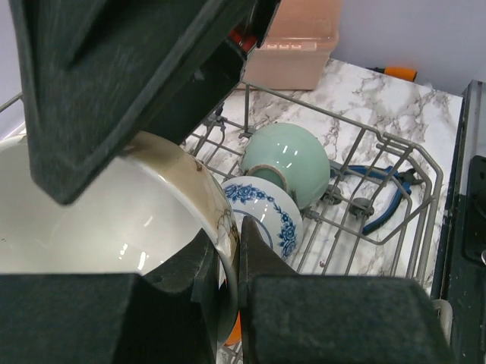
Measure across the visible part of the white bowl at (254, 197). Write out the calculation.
Real size ≈ 10.5 cm
Edges: (224, 182), (302, 238)
Size in the image = sqrt((302 - 224)^2 + (238 - 182)^2) = 96 px
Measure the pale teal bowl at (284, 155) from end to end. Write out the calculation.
Real size ≈ 11.1 cm
Edges: (251, 136), (327, 185)
Size in the image = sqrt((327 - 251)^2 + (185 - 136)^2) = 90 px
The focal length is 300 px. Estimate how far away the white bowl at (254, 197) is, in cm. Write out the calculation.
Depth = focal length * real size / size in the image = 300 * 10.5 / 96 = 32.8 cm
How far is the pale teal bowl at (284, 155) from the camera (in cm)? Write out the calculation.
Depth = focal length * real size / size in the image = 300 * 11.1 / 90 = 37.0 cm
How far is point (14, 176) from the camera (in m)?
0.12
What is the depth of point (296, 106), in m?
0.57
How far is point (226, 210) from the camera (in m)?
0.12
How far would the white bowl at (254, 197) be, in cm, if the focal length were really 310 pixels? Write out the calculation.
Depth = focal length * real size / size in the image = 310 * 10.5 / 96 = 33.9 cm
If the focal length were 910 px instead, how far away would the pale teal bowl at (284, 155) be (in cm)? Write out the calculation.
Depth = focal length * real size / size in the image = 910 * 11.1 / 90 = 112.2 cm
